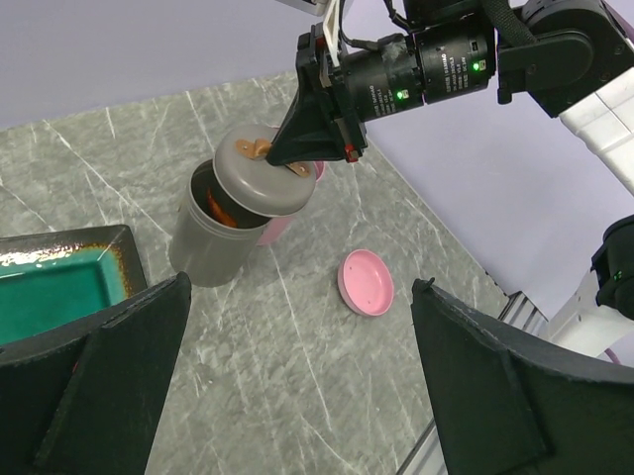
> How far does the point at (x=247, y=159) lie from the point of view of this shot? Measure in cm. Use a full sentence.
The z-distance from the camera to the point at (x=247, y=159) is 38.0 centimeters.
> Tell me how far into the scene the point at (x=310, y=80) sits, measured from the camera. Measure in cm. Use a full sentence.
The point at (x=310, y=80) has a depth from the camera of 30.0 centimeters.
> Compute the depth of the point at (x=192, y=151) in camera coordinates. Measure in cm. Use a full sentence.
From the viewpoint of this photo, the point at (x=192, y=151) is 64.9 centimeters away.
